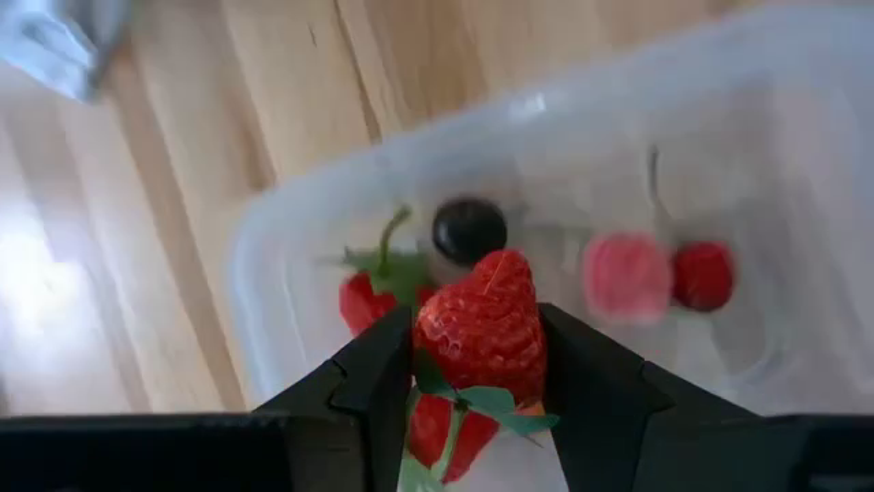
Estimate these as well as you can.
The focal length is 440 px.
> Should the photographer's focus distance for the dark round berry be set nearer or farther compared with that for the red strawberry at 477,321?
farther
> If the dark round berry and the red strawberry at 477,321 were slid sideways until both sat on one line of sight from the camera, which would block the view of the other, the dark round berry or the red strawberry at 477,321?
the red strawberry
